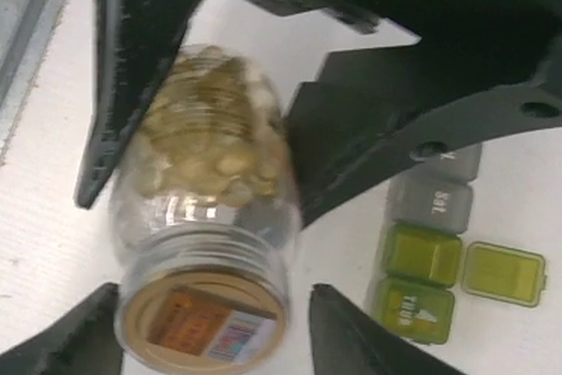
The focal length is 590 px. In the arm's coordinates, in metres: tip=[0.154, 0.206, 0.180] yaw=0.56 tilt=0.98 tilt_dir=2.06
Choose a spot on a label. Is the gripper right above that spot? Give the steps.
Label: pixel (197, 322)
Spot straight below the gripper: (218, 297)
Error right in the picture ≈ -0.007 m
Error up in the picture ≈ -0.005 m
Picture right, in the arm's axes = (cos(yaw), sin(yaw)) = (cos(0.56), sin(0.56)) = (0.847, 0.531)
Picture up, in the arm's axes = (-sin(yaw), cos(yaw)) = (-0.531, 0.847)
Move = error right × picture right + error up × picture up = -0.007 × (0.847, 0.531) + (-0.005) × (-0.531, 0.847) = (-0.003, -0.008) m
Goal = tip + move = (0.154, 0.206) + (-0.003, -0.008) = (0.151, 0.198) m
Length of the move = √((-0.003)² + (-0.008)²) = 0.009 m
Lined up (within 0.02 m)? 0.009 < 0.02, so yes
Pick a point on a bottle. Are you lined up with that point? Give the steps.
Bottle: pixel (203, 212)
Spot straight below the gripper: (218, 297)
Error right in the picture ≈ -0.006 m
Error up in the picture ≈ 0.019 m
Picture right, in the arm's axes = (cos(yaw), sin(yaw)) = (cos(0.56), sin(0.56)) = (0.847, 0.531)
Picture up, in the arm's axes = (-sin(yaw), cos(yaw)) = (-0.531, 0.847)
Move = error right × picture right + error up × picture up = -0.006 × (0.847, 0.531) + 0.019 × (-0.531, 0.847) = (-0.015, 0.013) m
Goal = tip + move = (0.154, 0.206) + (-0.015, 0.013) = (0.139, 0.219) m
Length of the move = √((-0.015)² + 0.013²) = 0.01985 m
Lined up (within 0.02 m)? 0.01985 < 0.02, so yes
